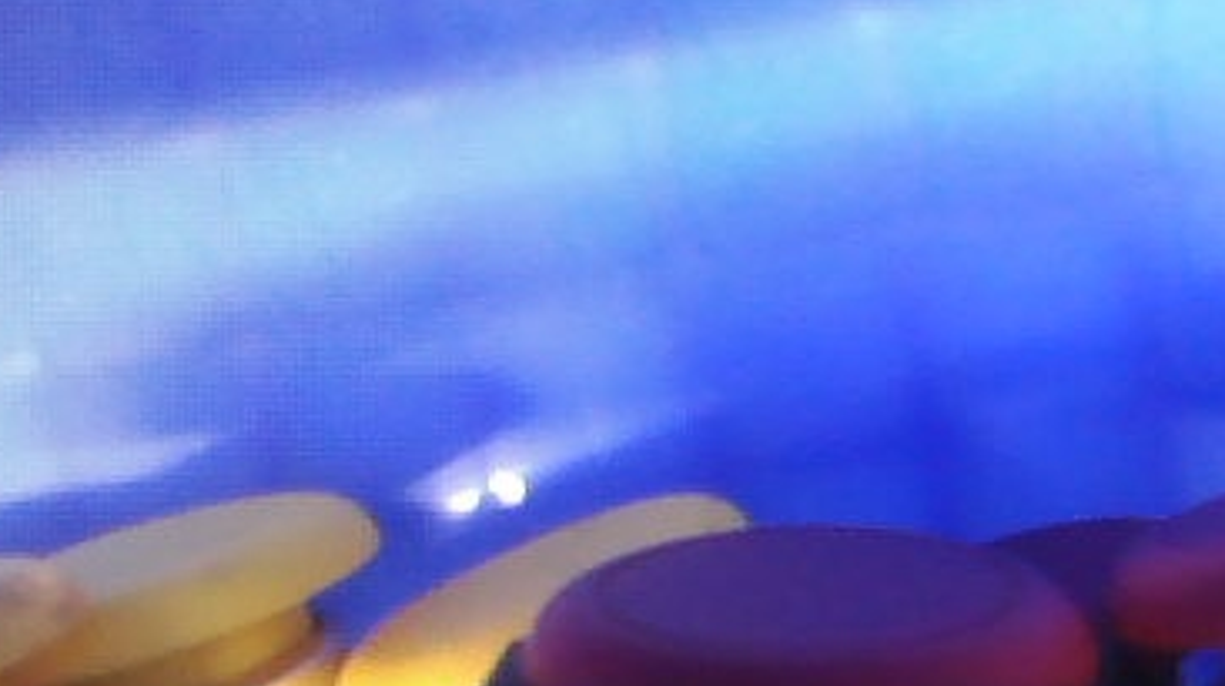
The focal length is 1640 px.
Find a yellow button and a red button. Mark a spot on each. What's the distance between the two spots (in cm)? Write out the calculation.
Yellow button: at (416, 677), depth ~ 13.2 cm
Red button: at (801, 680), depth ~ 9.8 cm
Offset in the image plane ~ 3.2 cm
Depth offset = 13.2 - 9.8 = 3.4 cm
Distance = sqrt(offset in the image plane**2 + depth offset**2) = sqrt(3.2**2 + 3.4**2) = 4.7 cm
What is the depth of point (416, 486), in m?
0.163
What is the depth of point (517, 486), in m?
0.163
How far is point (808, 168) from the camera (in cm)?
15.6
